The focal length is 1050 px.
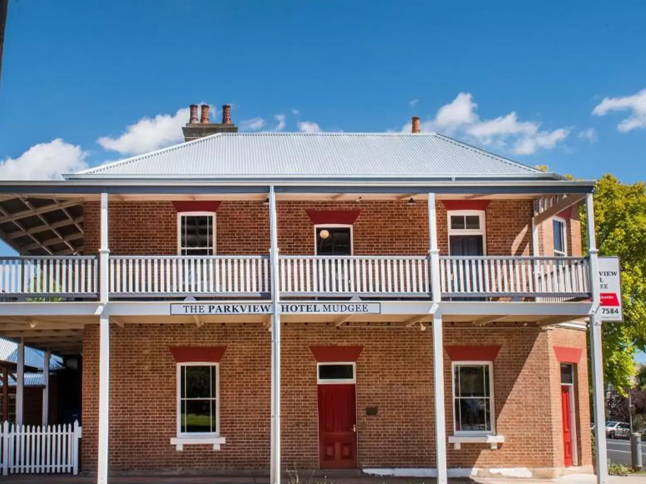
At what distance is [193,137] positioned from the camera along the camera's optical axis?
28890 mm

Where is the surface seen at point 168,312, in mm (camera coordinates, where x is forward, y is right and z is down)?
(20694, -3034, 1391)

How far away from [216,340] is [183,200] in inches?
127

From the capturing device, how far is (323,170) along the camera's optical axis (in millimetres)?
24718

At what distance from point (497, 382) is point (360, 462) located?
3618 millimetres

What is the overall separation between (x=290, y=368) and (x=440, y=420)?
4.41 m

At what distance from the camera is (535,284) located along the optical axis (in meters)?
22.5

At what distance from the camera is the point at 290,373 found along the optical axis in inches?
931

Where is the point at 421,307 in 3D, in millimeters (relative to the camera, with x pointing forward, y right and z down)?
(21238, 1971, 1298)

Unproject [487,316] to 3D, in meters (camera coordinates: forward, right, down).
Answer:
(21.96, 3.38, 1.52)

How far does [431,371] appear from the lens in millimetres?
23986

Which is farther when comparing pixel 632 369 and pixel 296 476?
pixel 632 369

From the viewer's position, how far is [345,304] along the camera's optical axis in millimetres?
21058

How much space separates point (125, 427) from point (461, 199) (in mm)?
9143

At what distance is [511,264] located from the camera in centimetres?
2207

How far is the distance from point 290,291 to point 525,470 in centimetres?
716

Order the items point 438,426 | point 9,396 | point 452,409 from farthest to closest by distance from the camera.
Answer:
point 9,396 > point 452,409 > point 438,426

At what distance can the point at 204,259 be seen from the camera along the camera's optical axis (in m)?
21.4

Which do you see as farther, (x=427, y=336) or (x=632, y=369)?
(x=632, y=369)

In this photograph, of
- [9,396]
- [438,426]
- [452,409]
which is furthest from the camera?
[9,396]

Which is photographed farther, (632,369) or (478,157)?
(632,369)

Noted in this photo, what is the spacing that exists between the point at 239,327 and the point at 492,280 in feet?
19.0

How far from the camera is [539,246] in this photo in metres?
24.9
